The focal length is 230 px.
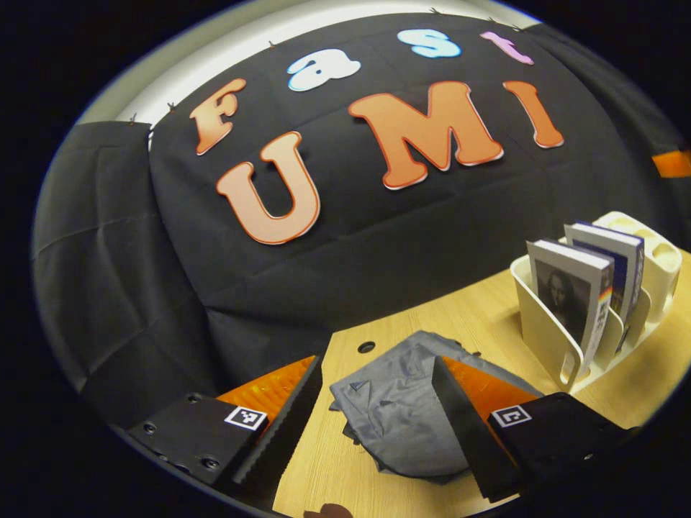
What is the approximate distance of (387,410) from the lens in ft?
1.075

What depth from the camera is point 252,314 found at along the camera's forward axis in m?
0.755

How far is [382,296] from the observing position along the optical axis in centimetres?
71.0

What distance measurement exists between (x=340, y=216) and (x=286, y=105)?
408mm

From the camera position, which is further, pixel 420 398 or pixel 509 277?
pixel 509 277

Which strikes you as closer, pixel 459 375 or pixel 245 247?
pixel 459 375

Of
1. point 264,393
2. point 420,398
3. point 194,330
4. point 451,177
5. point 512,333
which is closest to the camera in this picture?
point 264,393

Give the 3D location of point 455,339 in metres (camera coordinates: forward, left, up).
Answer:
(0.487, -0.265, -0.225)

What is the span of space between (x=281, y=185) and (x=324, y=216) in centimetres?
15.8

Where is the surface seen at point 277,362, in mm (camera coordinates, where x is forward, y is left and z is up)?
(795, 279, -455)

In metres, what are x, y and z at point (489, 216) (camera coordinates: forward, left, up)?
(0.577, -0.425, 0.147)

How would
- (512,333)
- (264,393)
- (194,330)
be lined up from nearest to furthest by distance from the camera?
(264,393)
(512,333)
(194,330)

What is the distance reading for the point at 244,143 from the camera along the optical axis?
21.66 inches

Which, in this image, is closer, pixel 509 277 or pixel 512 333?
pixel 512 333

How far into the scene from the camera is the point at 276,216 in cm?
62.5

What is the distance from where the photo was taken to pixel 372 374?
444 millimetres

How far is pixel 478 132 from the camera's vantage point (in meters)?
0.457

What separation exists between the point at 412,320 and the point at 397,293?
0.109m

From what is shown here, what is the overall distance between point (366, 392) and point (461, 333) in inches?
11.33

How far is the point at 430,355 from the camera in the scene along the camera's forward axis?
42.4cm

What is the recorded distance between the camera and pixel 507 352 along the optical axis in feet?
1.153

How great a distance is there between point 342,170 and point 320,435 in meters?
0.717

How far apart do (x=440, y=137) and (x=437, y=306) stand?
1.843ft
